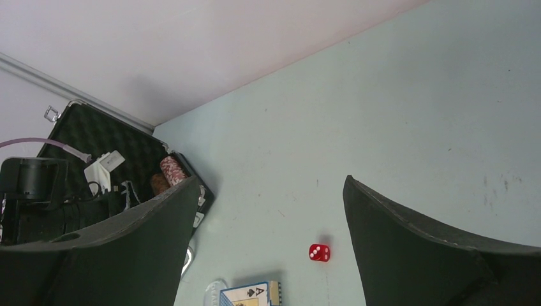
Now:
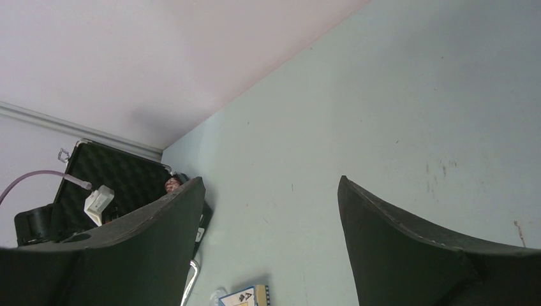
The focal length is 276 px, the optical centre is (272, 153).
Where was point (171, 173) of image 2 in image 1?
[168, 151]
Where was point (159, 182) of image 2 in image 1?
[153, 159]
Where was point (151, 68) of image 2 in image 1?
[168, 34]
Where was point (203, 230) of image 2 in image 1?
[203, 215]
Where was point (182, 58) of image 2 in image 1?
[206, 29]
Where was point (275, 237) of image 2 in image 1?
[292, 232]
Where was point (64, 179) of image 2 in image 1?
[49, 140]
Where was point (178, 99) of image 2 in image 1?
[188, 74]
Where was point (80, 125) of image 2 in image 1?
[68, 84]
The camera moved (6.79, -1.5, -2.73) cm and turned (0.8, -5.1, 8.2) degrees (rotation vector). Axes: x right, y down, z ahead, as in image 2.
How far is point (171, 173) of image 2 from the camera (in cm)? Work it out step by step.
Match in image 1: (168, 151)
Lens distortion: small
Corrected for the turn = (168, 151) rotated by (-0.8, 5.1, -8.2) degrees = (196, 168)
Disparity in x = 196 - 171 = 25 px
Pixels from centre = 196 - 272 = -76 px
Depth = (focal length * move right - pixels from centre * move ahead) / disparity = (276 * 6.79 - (-76) * (-2.73)) / 25 = (1874.04 - 207.48) / 25 = 1666.56 / 25 = 66.7 cm
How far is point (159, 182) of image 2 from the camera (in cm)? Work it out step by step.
Match in image 1: (153, 159)
Lens distortion: small
Corrected for the turn = (153, 159) rotated by (-0.8, 5.1, -8.2) degrees = (183, 177)
Disparity in x = 183 - 159 = 24 px
Pixels from centre = 183 - 272 = -89 px
Depth = (focal length * move right - pixels from centre * move ahead) / disparity = (276 * 6.79 - (-89) * (-2.73)) / 24 = (1874.04 - 242.97) / 24 = 1631.07 / 24 = 68.0 cm
